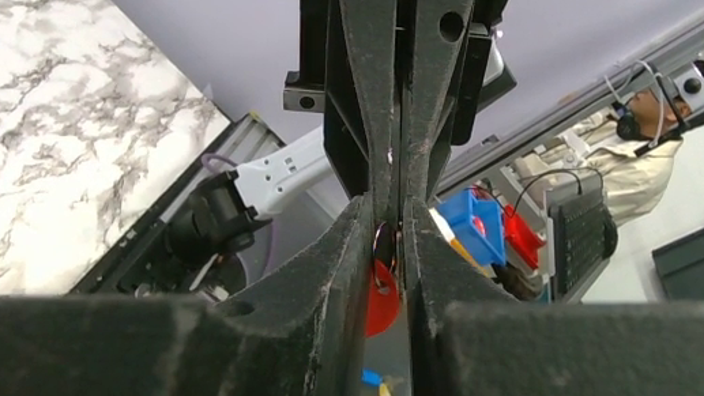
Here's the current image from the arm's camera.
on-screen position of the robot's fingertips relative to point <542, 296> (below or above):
above
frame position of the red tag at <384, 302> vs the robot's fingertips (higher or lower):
lower
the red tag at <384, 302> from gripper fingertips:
2.5 cm
